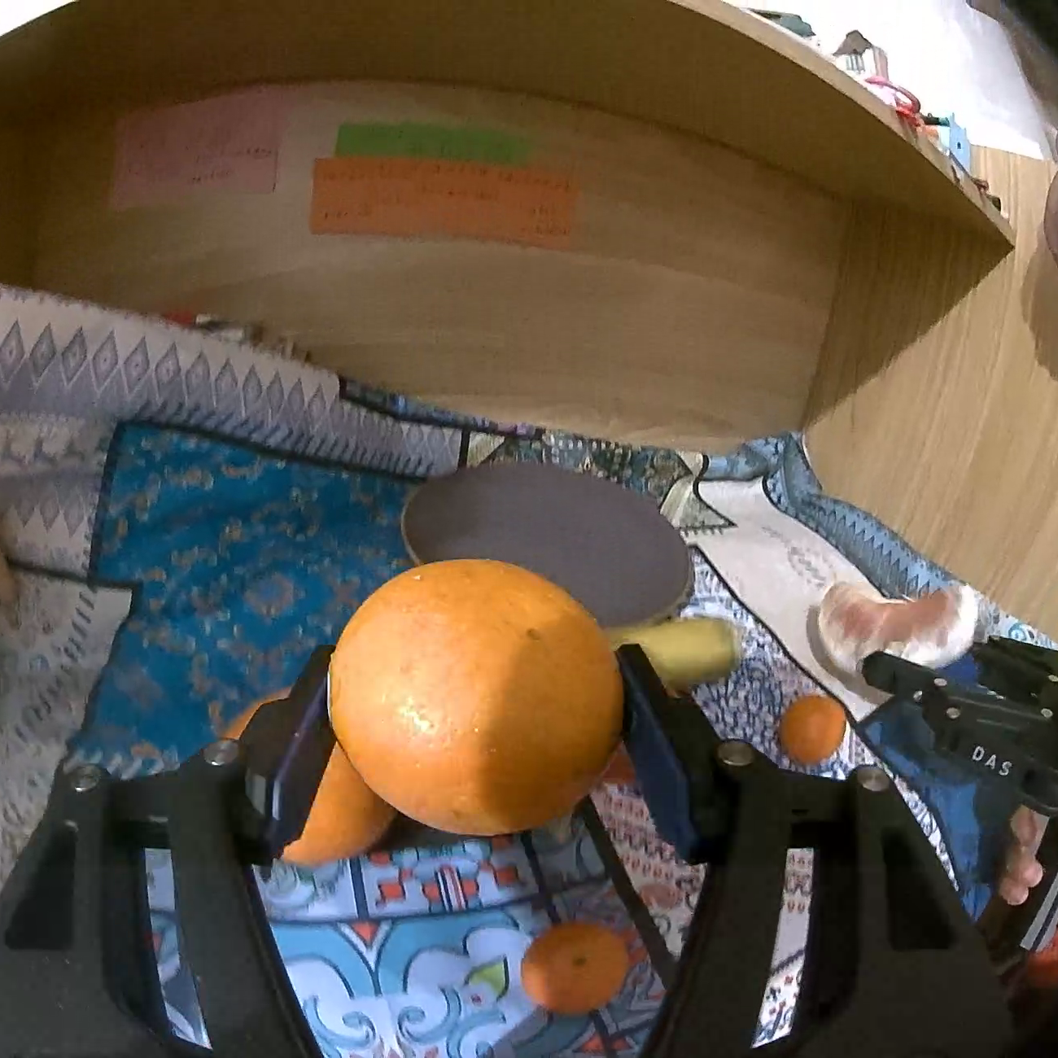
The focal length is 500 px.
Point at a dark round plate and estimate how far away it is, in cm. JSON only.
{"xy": [581, 531], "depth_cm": 35.3}
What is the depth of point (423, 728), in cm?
8.0
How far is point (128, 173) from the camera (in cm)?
23.9
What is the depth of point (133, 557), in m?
0.252
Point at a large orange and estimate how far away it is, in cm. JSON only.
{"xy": [477, 692], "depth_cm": 8.2}
